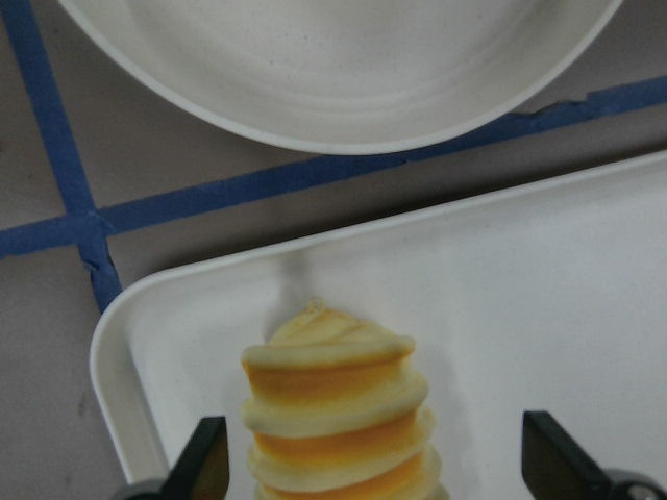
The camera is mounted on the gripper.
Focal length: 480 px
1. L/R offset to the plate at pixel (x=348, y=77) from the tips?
Left 7 millimeters
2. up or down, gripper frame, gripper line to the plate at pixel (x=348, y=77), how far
Up 115 millimeters
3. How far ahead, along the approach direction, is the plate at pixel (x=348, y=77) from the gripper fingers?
16 millimeters
